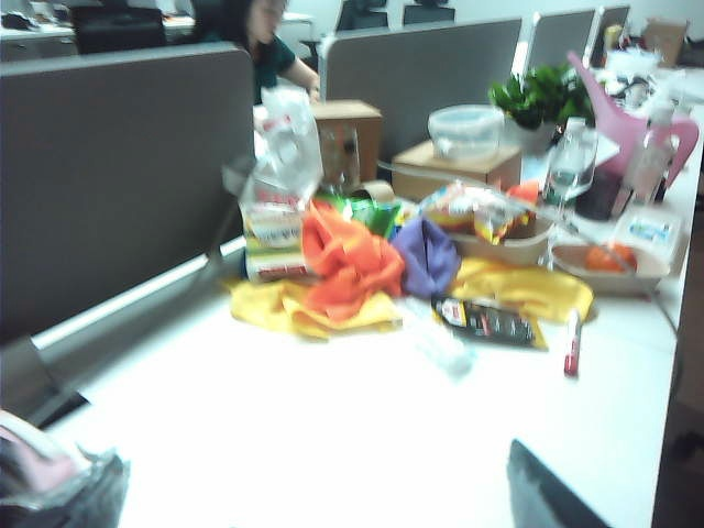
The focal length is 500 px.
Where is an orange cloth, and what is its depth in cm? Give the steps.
Location: (358, 264)
Edge pixels: (307, 263), (402, 258)
Apparent span = √((402 − 307)² + (263 − 258)²) = 95 px
True span ≈ 15.0 cm
Distance from the camera = focal length × true span ÷ apparent span = 500 × 15.0 ÷ 95 = 78.9 cm
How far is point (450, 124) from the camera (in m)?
1.04
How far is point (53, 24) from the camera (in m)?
3.14
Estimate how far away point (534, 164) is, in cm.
122.2
